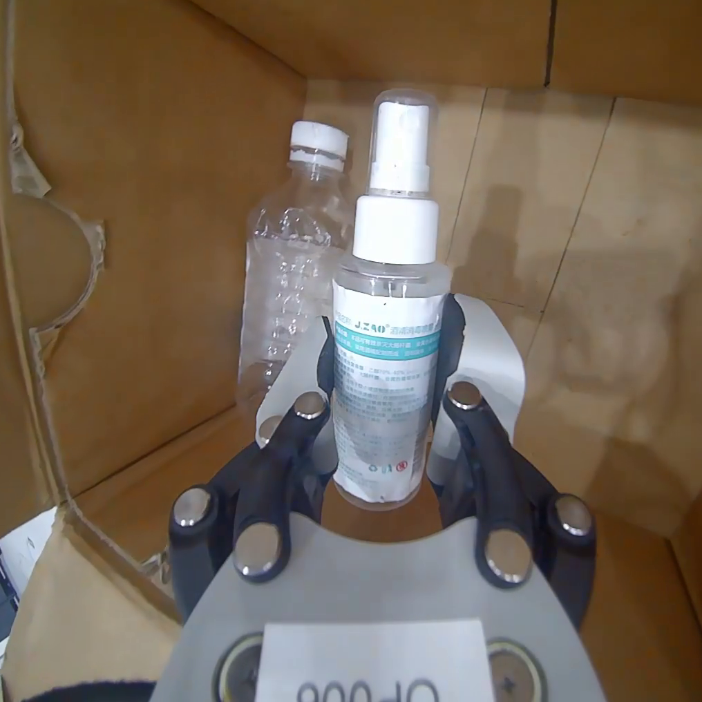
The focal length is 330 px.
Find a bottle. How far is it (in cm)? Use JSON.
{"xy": [390, 287], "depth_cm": 10.1}
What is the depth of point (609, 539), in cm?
17.8
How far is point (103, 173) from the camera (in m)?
0.12
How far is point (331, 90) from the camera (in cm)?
20.2
